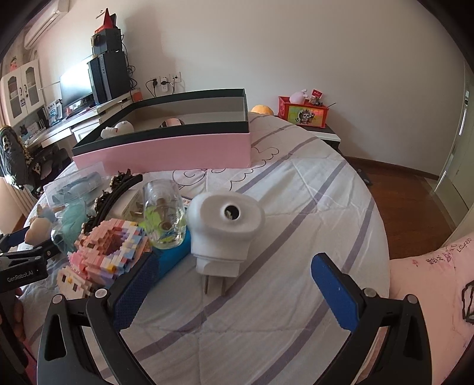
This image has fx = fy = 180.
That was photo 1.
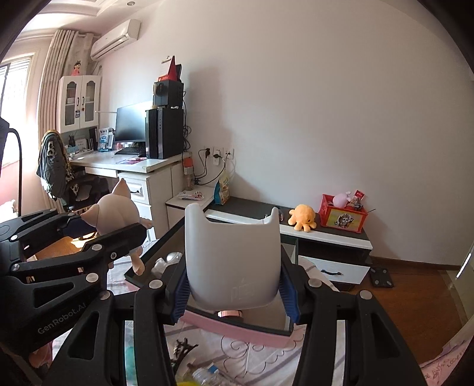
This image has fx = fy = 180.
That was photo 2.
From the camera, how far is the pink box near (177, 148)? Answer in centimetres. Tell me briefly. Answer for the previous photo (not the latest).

Depth: 20.2cm.

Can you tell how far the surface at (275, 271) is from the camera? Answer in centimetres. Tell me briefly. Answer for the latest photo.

8.7cm, roughly.

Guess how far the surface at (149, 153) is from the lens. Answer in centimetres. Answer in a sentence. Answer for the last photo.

It's roughly 118.7cm from the lens.

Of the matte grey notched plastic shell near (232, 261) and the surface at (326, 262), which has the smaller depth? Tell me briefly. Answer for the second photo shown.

The matte grey notched plastic shell near (232, 261).

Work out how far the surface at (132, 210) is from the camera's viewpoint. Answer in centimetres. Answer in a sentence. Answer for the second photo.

The surface at (132, 210) sits about 12.4cm away.

